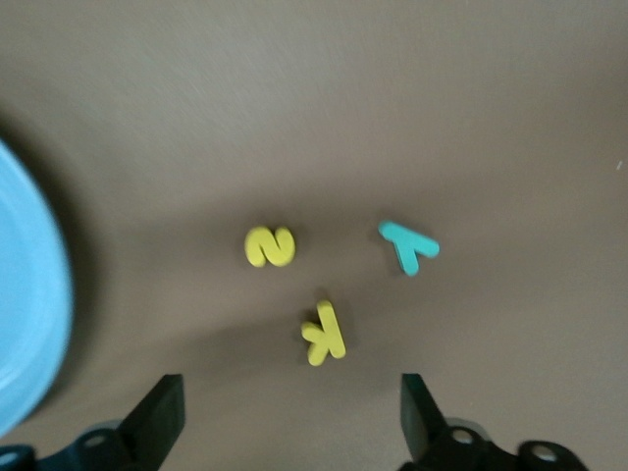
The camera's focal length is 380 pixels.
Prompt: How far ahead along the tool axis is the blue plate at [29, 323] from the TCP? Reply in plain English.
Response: The forward offset of the blue plate at [29, 323] from the gripper's fingertips along the tool axis is 21 mm.

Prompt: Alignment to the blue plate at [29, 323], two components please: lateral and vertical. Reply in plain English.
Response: The in-plane displacement between the gripper axis and the blue plate at [29, 323] amounts to 130 mm left and 20 mm up.

